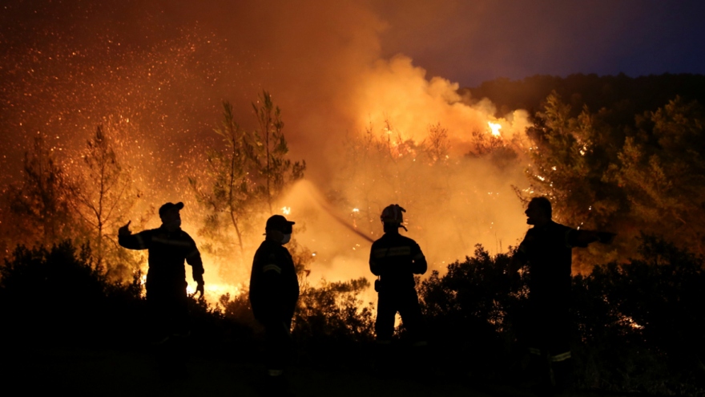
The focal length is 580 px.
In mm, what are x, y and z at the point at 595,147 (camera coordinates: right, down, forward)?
(12768, -2692, 30359)

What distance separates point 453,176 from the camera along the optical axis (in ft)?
117

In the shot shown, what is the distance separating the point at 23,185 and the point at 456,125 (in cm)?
2800

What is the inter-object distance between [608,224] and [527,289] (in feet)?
81.7

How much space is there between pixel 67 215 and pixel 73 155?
167 inches

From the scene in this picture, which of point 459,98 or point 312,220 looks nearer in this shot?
point 312,220

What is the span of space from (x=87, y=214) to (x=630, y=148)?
22152mm

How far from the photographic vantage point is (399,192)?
119ft

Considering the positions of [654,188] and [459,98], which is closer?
[654,188]

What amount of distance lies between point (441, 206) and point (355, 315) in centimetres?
2708

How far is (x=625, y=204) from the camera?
92.5ft

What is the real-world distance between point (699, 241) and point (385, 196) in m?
18.1

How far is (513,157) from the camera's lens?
3672 cm

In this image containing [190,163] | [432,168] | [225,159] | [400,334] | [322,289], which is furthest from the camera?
[432,168]

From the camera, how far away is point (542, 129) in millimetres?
33344

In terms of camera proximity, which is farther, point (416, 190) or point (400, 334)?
point (416, 190)

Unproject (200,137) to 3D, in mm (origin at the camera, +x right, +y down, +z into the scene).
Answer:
(-6442, -2583, 24531)

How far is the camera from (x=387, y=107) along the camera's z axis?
35594 mm

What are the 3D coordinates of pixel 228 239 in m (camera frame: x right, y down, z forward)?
(-3.15, 1.04, 14.70)

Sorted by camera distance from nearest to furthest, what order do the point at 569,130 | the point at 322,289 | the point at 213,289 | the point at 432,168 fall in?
the point at 322,289 → the point at 213,289 → the point at 569,130 → the point at 432,168

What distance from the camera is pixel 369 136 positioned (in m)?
36.1

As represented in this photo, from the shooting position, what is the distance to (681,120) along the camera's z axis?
24.8m

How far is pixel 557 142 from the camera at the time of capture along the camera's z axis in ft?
101
